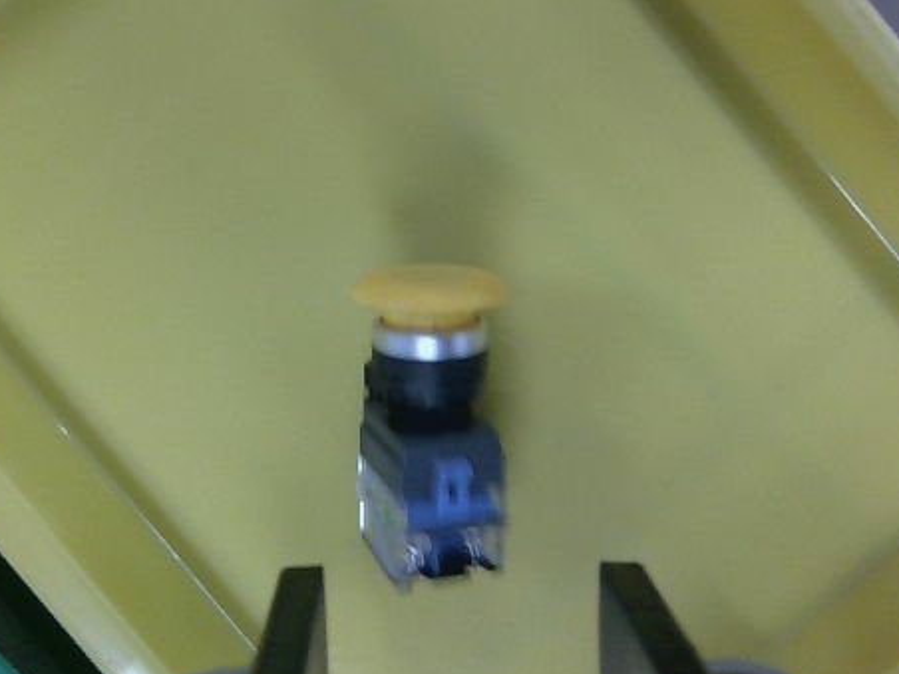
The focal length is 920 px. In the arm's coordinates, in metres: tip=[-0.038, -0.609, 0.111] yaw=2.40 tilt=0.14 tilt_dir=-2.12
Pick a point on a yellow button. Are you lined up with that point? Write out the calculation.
Yellow button: at (428, 426)
Where the gripper would land: (449, 538)
Offset right in the image ≈ -0.004 m
Offset up in the image ≈ 0.027 m
Image right, in the arm's axes = (cos(yaw), sin(yaw)) = (cos(2.40), sin(2.40)) = (-0.737, 0.675)
Image up, in the arm's axes = (-sin(yaw), cos(yaw)) = (-0.675, -0.737)
Move = offset right × image right + offset up × image up = -0.004 × (-0.737, 0.675) + 0.027 × (-0.675, -0.737) = (-0.015, -0.023) m
New position = tip + move = (-0.038, -0.609) + (-0.015, -0.023) = (-0.053, -0.632) m
Distance to move = √((-0.015)² + (-0.023)²) = 0.027 m
Lined up (within 0.02 m)? 0.027 ≥ 0.02, so no
